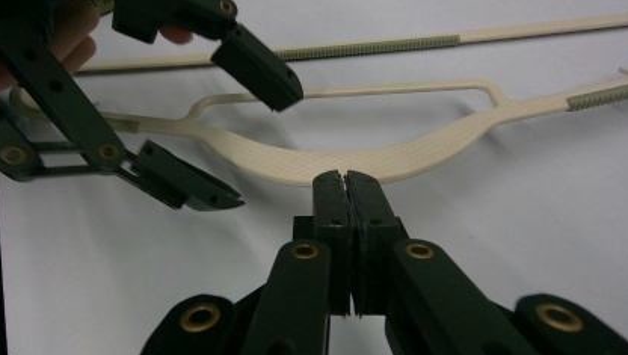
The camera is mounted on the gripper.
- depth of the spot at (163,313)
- ~141 mm
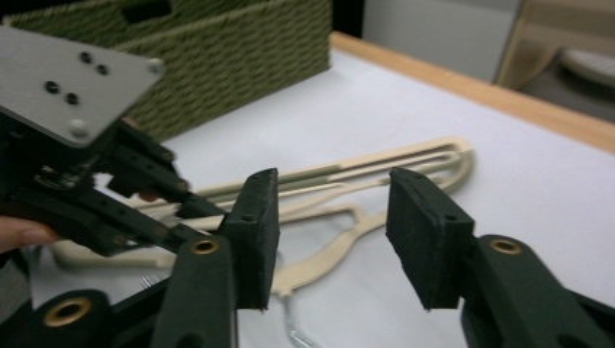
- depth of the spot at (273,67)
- ~439 mm
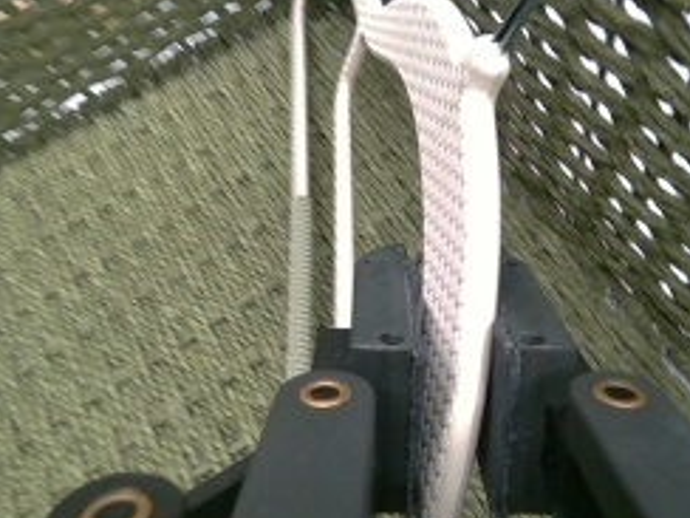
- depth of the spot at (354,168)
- ~252 mm
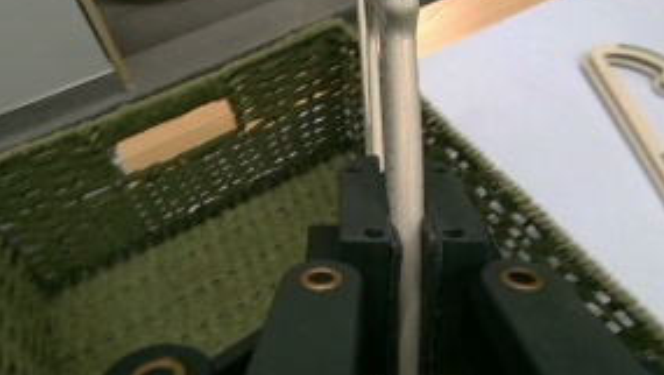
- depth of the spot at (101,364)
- ~325 mm
